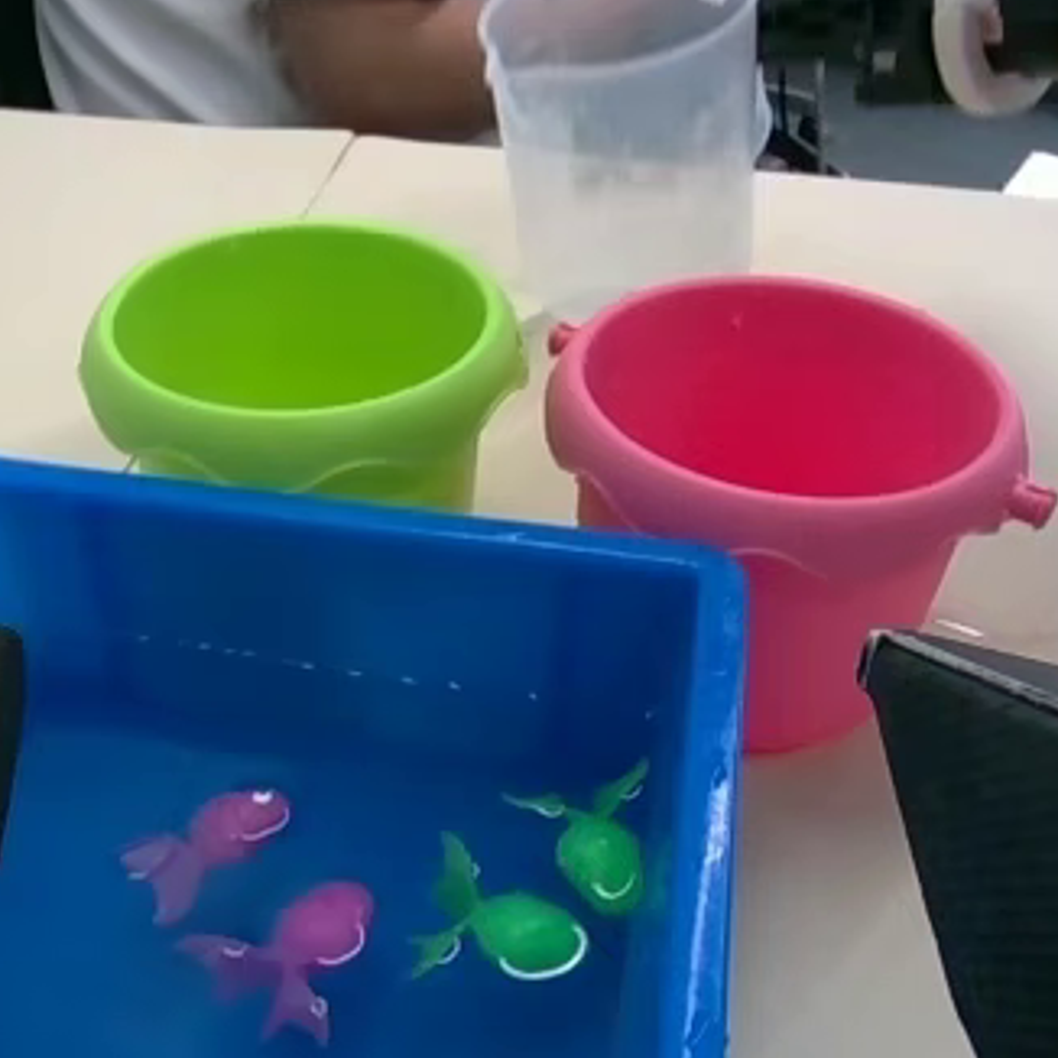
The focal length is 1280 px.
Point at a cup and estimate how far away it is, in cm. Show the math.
Position in the image: (624, 105)
Edge pixels: (501, 140), (765, 110)
Span in the image = √((765 - 501)² + (140 - 110)²) = 266 px
Physical span ≈ 9.1 cm
Depth = focal length · physical span / span in the image = 1280 · 9.1 / 266 = 43.8 cm
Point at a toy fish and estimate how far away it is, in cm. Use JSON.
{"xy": [322, 926], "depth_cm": 29.2}
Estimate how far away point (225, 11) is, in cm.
88.7
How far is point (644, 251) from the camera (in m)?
0.458
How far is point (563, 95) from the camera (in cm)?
41.9
